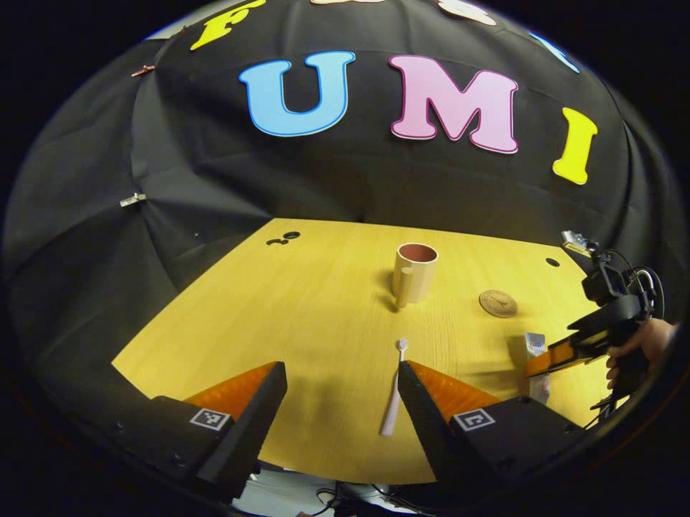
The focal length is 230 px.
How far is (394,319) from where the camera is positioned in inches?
14.55

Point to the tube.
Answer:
(535,346)

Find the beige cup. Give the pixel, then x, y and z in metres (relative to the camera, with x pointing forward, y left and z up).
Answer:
(414, 273), at (0.371, -0.116, -0.027)

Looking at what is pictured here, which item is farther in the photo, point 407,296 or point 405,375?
point 407,296

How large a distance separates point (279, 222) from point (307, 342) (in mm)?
564

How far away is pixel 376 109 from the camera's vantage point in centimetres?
45.8

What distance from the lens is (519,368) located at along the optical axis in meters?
0.244

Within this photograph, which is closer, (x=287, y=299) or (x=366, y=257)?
(x=287, y=299)

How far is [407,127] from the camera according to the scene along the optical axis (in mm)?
474

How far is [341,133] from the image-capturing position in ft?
1.717

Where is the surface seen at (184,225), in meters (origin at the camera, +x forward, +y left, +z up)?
(0.624, 0.534, 0.131)

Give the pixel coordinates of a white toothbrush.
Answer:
(395, 397)

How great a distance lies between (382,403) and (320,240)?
49.7 centimetres

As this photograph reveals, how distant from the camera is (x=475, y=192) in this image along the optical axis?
555 millimetres

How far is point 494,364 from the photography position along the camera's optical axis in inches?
10.32

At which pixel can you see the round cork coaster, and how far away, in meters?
(497, 303), 0.381 meters

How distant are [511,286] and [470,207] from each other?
0.295 m

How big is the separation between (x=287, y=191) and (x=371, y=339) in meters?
0.559

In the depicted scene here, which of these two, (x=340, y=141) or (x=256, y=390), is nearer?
(x=256, y=390)

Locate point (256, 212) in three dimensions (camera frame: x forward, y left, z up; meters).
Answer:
(0.734, 0.301, 0.179)

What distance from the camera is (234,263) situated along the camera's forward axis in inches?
20.87
